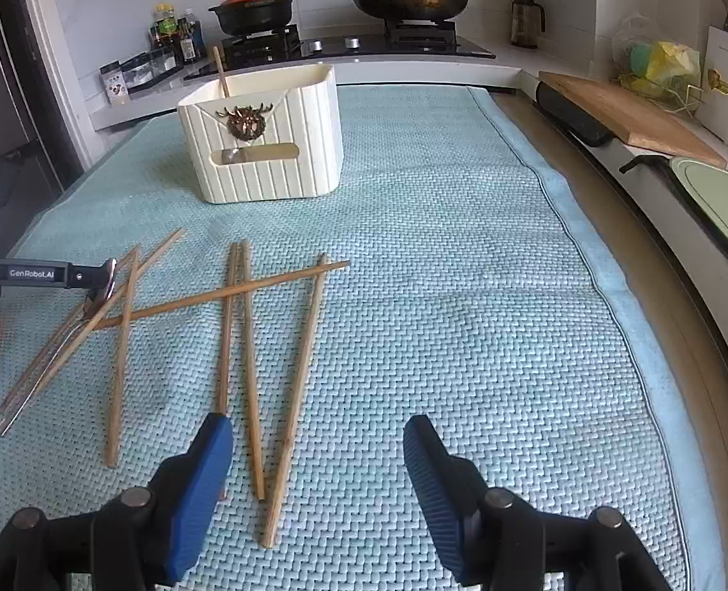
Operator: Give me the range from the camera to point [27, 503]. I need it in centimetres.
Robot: 16.6 cm
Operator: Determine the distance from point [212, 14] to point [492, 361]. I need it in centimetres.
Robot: 144.7 cm
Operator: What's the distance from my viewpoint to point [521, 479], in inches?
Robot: 7.7 in
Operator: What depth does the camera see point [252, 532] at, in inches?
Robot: 6.9 in
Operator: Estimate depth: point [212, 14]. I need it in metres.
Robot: 1.053 m
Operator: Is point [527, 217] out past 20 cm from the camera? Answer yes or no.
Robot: Yes
